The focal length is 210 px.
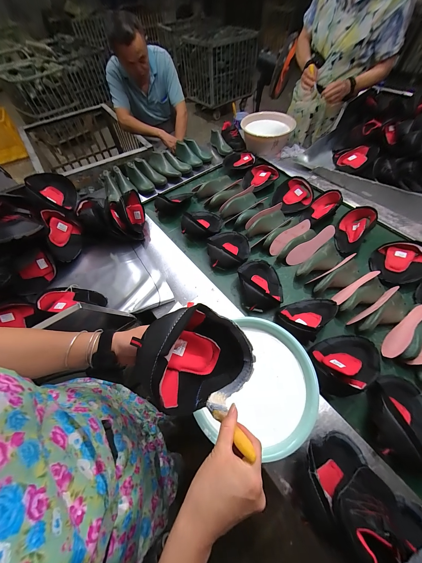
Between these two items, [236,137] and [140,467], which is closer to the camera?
[140,467]

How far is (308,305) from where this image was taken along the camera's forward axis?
2.417 ft

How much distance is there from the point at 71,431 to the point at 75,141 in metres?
1.98

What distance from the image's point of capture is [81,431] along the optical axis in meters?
0.27

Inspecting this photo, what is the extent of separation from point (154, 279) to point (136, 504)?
1.948ft

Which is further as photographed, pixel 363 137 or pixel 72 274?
pixel 363 137

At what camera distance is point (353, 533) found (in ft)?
1.12

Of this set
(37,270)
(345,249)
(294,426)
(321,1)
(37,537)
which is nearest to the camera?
(37,537)

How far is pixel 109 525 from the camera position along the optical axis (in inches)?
9.81

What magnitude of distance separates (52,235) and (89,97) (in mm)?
2126

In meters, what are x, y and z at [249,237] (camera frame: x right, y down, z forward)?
(0.170, -0.194, 0.917)

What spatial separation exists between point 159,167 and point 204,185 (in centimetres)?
25.1

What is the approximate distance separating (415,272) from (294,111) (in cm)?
109.4

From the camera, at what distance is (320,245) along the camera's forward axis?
0.81m

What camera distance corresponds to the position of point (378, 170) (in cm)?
95.6

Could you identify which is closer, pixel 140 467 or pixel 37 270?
pixel 140 467

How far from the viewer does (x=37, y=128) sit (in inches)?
73.76

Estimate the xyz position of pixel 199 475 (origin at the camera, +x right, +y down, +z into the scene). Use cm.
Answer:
(-1.4, 23.1, 24.5)

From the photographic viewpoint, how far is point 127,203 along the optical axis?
84.0 cm

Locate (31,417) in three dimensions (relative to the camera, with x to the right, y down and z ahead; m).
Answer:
(-0.175, 0.132, 0.201)

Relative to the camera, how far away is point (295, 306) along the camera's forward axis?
738mm

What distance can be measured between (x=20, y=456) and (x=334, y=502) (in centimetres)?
51.8

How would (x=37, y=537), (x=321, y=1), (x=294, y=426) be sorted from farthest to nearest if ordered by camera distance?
1. (x=321, y=1)
2. (x=294, y=426)
3. (x=37, y=537)
